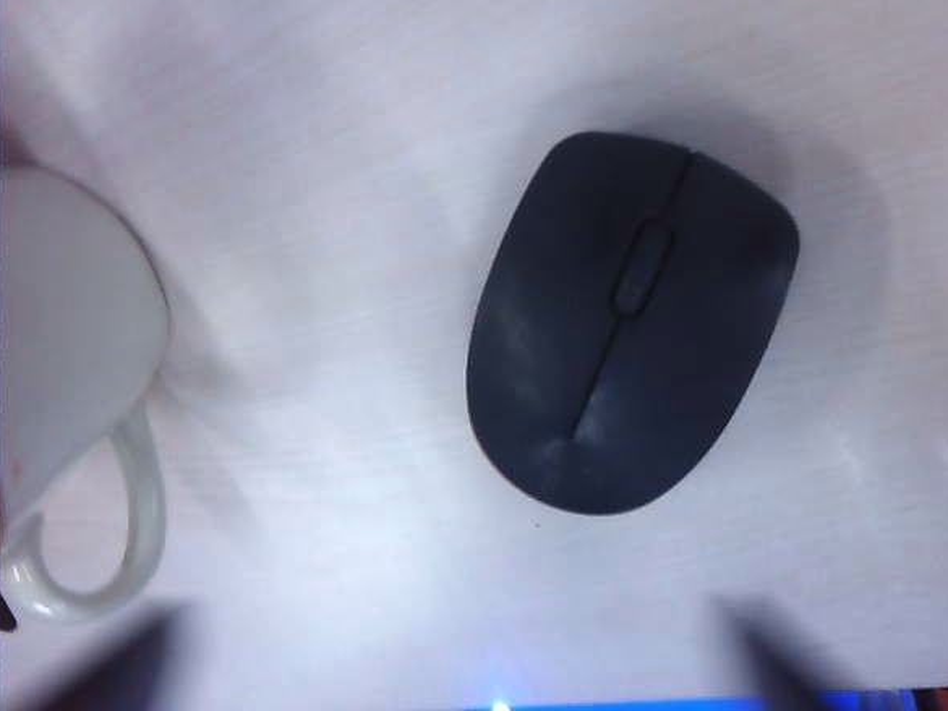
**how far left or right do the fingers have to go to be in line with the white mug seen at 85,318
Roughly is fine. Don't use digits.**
left by eleven centimetres

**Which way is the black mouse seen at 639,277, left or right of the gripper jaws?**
right

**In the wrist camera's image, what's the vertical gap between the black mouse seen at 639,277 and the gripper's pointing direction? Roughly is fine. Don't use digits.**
up by one centimetre

